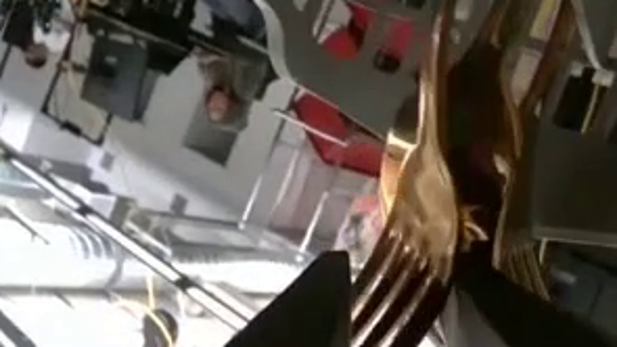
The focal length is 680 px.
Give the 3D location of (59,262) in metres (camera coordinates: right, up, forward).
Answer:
(-1.586, -0.566, 4.431)

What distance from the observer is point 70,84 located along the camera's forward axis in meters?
4.33

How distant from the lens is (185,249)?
14.175ft

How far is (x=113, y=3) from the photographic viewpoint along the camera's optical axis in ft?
12.43

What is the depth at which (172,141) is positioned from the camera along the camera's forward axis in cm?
428.4

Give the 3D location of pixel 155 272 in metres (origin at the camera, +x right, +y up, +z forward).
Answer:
(-0.950, -0.620, 4.319)

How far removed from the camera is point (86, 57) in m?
3.90

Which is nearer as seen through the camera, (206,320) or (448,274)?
(448,274)

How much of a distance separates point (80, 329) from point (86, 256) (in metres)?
0.50

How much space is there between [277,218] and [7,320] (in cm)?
161.3

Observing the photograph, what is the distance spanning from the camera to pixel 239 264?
13.881ft

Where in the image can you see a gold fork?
(406,228)

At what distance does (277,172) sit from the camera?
4037 millimetres

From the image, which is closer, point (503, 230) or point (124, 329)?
point (503, 230)

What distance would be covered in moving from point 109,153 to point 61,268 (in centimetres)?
80.2

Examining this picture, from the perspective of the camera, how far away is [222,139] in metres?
4.15

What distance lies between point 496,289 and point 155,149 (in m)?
4.37
